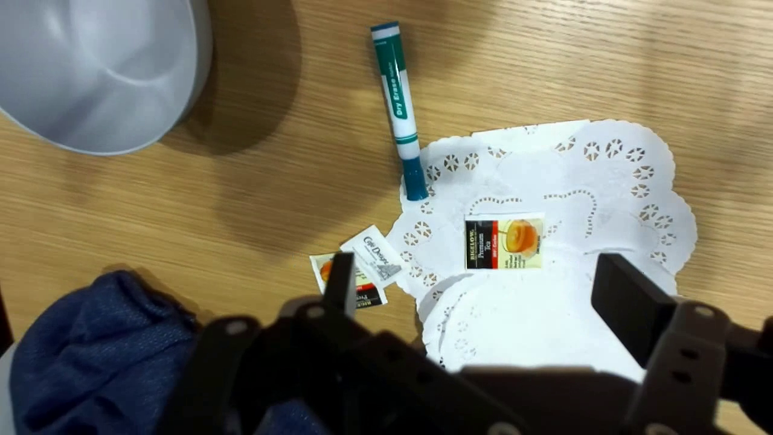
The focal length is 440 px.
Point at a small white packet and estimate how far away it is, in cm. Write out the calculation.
Location: (382, 264)
Edges: (356, 235), (394, 281)
Apparent size = √((394 - 356)² + (281 - 235)²) = 60 px
Real size ≈ 5.7 cm
Depth = focal length · real size / apparent size = 440 · 5.7 / 60 = 41.8 cm
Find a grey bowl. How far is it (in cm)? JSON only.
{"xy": [105, 59], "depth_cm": 34.5}
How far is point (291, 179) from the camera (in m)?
0.379
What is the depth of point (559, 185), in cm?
35.4
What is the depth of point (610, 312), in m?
0.148
